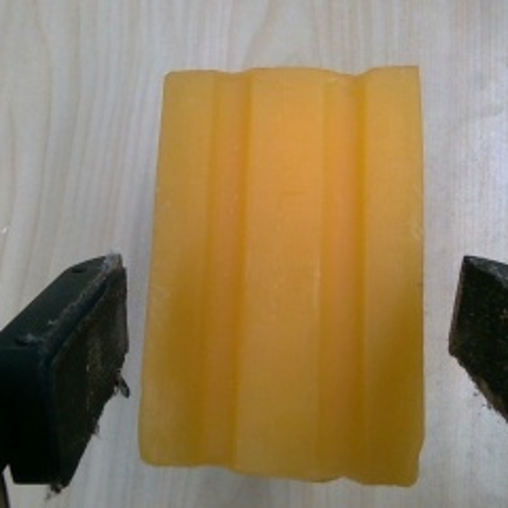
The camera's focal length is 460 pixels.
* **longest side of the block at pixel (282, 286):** 104 mm
